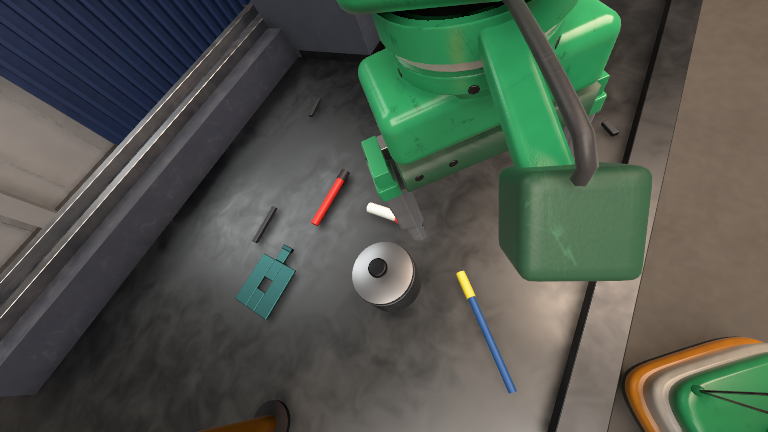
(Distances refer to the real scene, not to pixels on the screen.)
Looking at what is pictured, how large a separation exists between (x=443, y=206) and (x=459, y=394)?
1.057 ft

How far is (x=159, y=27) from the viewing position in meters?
2.740

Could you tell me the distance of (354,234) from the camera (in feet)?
2.012

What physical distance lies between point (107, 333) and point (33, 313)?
145 mm

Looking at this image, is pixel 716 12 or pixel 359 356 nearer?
pixel 359 356

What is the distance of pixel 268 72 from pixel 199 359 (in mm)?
813

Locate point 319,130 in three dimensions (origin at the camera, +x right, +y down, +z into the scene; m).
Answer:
(-0.176, -0.234, 0.793)

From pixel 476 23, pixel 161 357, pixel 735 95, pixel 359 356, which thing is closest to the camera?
pixel 476 23

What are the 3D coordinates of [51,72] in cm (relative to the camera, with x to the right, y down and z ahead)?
(-254.3, -109.7, 221.9)

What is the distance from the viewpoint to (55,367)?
26.99 inches

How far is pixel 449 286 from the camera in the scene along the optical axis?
50.9 centimetres

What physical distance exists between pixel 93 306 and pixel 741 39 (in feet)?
9.402

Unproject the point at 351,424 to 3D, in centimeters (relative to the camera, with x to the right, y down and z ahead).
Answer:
(-5.1, 33.0, 45.9)

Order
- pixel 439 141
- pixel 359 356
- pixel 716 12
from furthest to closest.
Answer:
pixel 716 12, pixel 359 356, pixel 439 141

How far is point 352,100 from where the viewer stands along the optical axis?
31.83 inches

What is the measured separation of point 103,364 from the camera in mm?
653

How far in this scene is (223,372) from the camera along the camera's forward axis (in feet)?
1.841

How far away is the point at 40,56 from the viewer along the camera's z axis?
2202 mm

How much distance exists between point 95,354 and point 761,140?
2.443 m

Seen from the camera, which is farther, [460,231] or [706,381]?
[706,381]

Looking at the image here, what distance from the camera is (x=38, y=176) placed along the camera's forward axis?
8.066 feet

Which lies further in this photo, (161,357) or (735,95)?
(735,95)

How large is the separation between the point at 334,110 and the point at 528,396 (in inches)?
30.03
